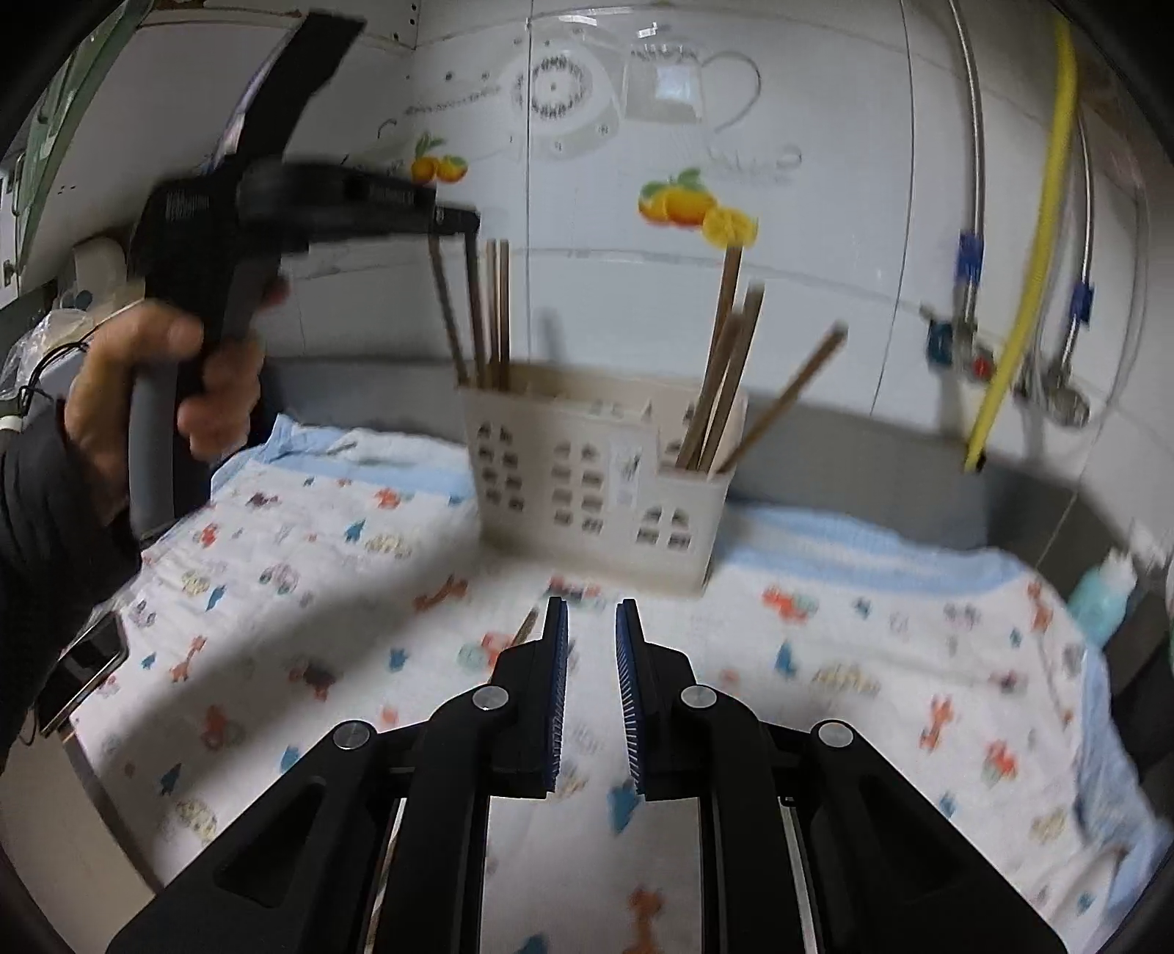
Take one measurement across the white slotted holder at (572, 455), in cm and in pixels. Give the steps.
Actual size: about 14.6 cm
Opposite edges: (581, 567), (602, 372)
Size in pixels = sqrt((602 - 581)^2 + (567 - 372)^2) = 196 px
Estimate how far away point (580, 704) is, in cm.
25.7
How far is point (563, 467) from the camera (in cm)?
29.7
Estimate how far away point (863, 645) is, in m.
0.282
